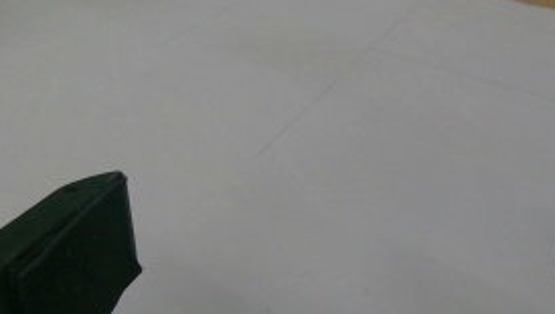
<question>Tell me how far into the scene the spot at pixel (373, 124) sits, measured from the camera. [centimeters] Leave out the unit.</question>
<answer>22.9</answer>
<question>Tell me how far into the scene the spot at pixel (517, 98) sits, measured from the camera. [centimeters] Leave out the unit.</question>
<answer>24.8</answer>
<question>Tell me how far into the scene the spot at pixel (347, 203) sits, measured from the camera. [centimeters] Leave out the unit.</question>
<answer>18.7</answer>
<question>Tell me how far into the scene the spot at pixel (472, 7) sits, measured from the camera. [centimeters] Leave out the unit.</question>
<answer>34.7</answer>
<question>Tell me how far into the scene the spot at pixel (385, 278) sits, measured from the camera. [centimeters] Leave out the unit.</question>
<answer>15.8</answer>
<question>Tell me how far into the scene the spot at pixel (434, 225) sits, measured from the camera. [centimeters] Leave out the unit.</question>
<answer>17.6</answer>
